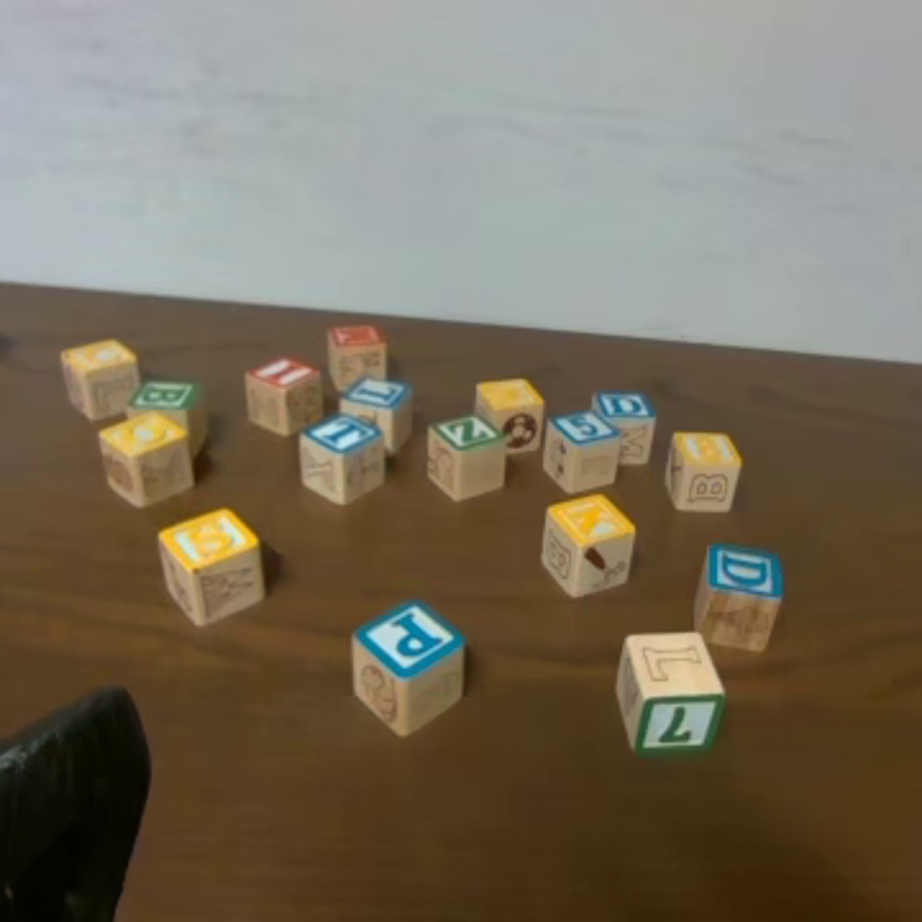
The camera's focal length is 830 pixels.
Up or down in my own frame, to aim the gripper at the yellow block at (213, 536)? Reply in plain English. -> Move down.
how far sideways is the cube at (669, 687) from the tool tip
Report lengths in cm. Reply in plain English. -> 3.9 cm to the right, approximately.
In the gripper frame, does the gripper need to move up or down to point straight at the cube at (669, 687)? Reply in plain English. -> Shift down.
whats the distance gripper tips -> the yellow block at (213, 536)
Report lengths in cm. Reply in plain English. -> Roughly 27.4 cm.
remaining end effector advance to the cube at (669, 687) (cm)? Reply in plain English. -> About 15.7 cm.
